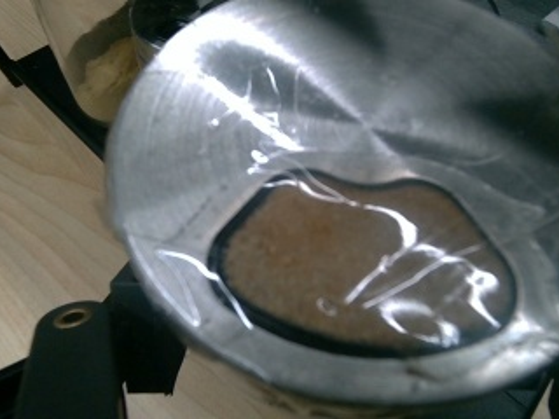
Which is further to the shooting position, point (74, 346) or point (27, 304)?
point (27, 304)

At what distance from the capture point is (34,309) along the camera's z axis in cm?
20.6

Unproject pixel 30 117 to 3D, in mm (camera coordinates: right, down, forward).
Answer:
(-181, -67, 276)

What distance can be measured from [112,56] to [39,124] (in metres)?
0.10

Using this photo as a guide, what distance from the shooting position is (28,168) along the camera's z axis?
25.4 cm

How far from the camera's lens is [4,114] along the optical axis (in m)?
0.28

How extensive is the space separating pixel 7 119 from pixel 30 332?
0.538 feet

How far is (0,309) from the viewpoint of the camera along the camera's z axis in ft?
0.68

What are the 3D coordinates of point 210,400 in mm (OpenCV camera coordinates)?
(-34, 94, 186)

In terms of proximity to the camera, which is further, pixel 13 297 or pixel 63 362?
pixel 13 297

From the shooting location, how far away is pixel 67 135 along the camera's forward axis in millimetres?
268

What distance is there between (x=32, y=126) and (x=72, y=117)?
33 mm

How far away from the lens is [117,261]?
0.22 meters

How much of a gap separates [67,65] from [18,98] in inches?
3.98

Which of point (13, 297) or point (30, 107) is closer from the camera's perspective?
point (13, 297)

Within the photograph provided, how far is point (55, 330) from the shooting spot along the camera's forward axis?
0.211ft

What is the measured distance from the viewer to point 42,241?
227 mm
